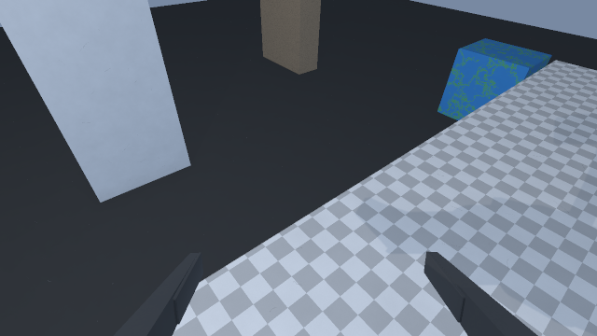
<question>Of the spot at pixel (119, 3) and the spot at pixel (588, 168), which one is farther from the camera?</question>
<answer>the spot at pixel (119, 3)</answer>
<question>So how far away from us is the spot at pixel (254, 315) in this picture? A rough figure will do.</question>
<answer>0.23 metres</answer>
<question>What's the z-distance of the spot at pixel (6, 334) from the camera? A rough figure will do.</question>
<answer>0.87 metres</answer>
